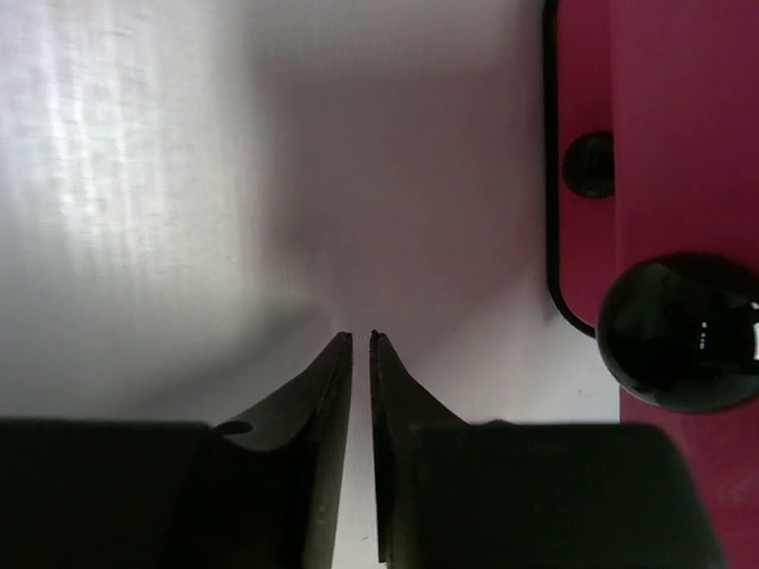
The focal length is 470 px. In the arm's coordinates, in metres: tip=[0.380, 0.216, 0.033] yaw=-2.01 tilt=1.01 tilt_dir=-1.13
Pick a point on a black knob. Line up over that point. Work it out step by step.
Black knob: at (678, 320)
Where the gripper would land: (326, 332)
Gap right in the picture ≈ -0.008 m (measured in the arm's xy plane; from this camera angle, the point appears right of the landing spot)
Gap up in the picture ≈ 0.025 m
Picture right, in the arm's axes = (cos(yaw), sin(yaw)) = (cos(-2.01), sin(-2.01)) = (-0.425, -0.905)
Picture up, in the arm's axes = (-sin(yaw), cos(yaw)) = (0.905, -0.425)
Move = gap right × picture right + gap up × picture up = -0.008 × (-0.425, -0.905) + 0.025 × (0.905, -0.425) = (0.026, -0.003) m
Goal = tip + move = (0.380, 0.216) + (0.026, -0.003) = (0.406, 0.213) m
Distance to move = √(0.026² + (-0.003)²) = 0.026 m
Lined up before moving (within 0.02 m)? 0.026 ≥ 0.02, so no
